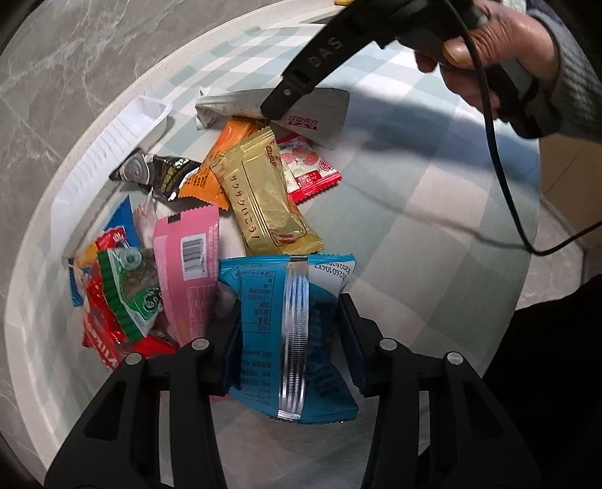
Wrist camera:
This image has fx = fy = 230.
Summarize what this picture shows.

A black gripper holds a blue wrapped packet over a round table with a pile of colorful snack packets and a white tray, while a person's hand holds another black device with a cable.

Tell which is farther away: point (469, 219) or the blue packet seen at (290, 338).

Point (469, 219)

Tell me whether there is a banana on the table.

No, there is no banana on the table.

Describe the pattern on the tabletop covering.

It has a checked pattern in pale grey-green and white.

